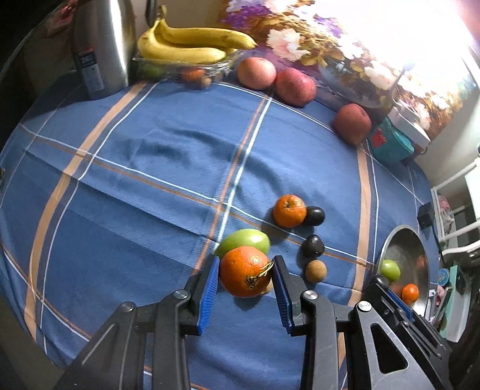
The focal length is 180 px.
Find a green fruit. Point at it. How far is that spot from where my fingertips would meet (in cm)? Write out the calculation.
Where the fingertips would meet: pixel (242, 259), depth: about 13.1 cm
Green fruit: pixel (245, 237), depth: about 16.8 cm
Forward = object depth - fingertip depth = 16.8 - 13.1 = 3.7 cm
Right of the fingertips: about 0.3 cm
Down from the fingertips: about -1.0 cm
Distance = sqrt(forward^2 + right^2 + down^2) = sqrt(3.7^2 + 0.3^2 + (-1.0)^2) = 3.8 cm
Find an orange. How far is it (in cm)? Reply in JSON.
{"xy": [245, 267], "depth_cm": 10.7}
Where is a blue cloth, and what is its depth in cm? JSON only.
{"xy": [120, 190], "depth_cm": 18.3}
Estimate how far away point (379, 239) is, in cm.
24.6
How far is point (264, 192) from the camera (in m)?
0.225
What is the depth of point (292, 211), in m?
0.194
